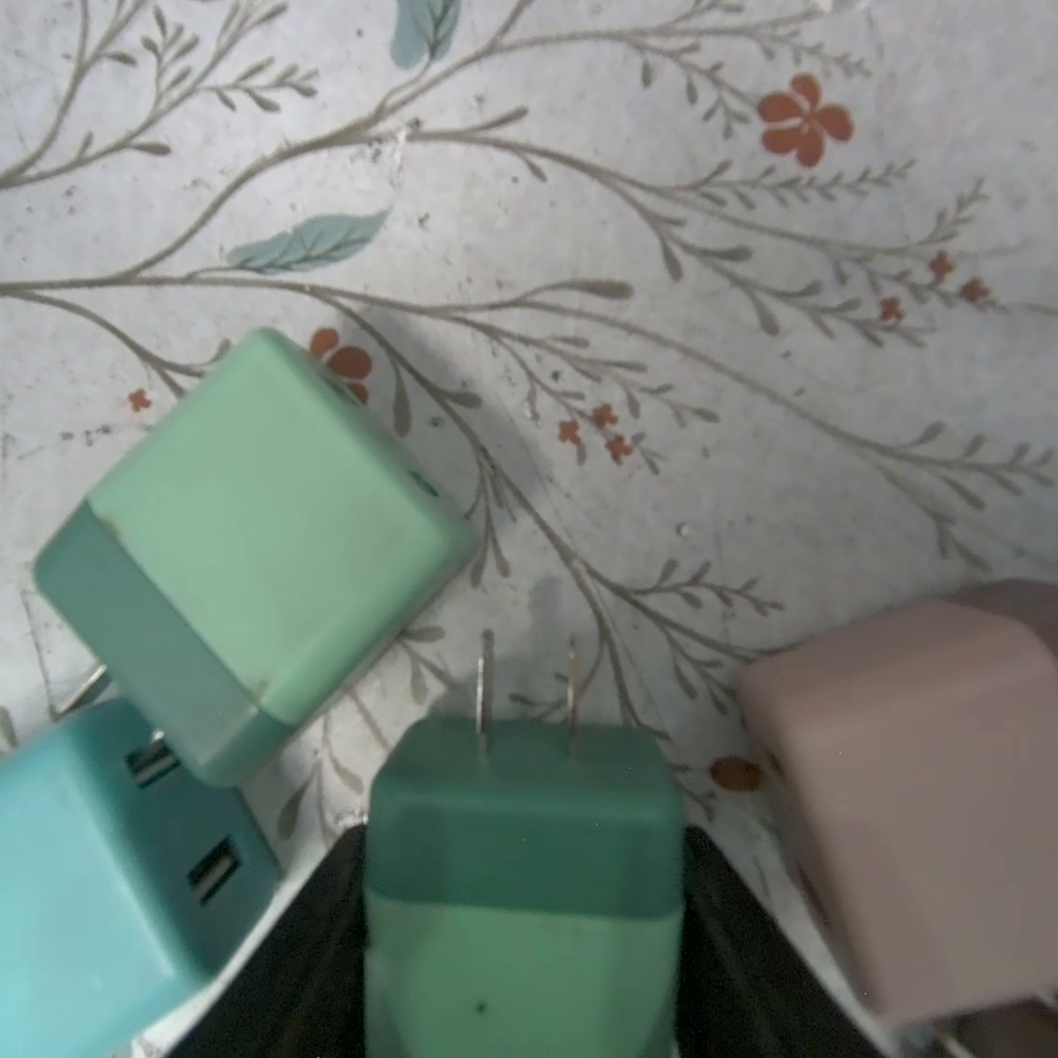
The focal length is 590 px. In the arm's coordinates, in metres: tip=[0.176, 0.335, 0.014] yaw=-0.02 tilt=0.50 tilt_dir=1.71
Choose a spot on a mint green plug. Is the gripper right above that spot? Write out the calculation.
Mint green plug: at (264, 541)
Spot straight below the gripper: (537, 842)
Offset right in the image: about -0.034 m
Offset up in the image: about 0.047 m
Image right, in the arm's axes = (cos(yaw), sin(yaw)) = (cos(-0.02), sin(-0.02)) = (1.000, -0.020)
Image up, in the arm's axes = (-sin(yaw), cos(yaw)) = (0.020, 1.000)
Move = offset right * image right + offset up * image up = -0.034 * (1.000, -0.020) + 0.047 * (0.020, 1.000) = (-0.033, 0.048) m
Target = tip + move = (0.176, 0.335) + (-0.033, 0.048) = (0.143, 0.383) m
Length of the move = sqrt((-0.033)^2 + 0.048^2) = 0.058 m
Lined up (within 0.02 m)? 0.058 >= 0.02, so no
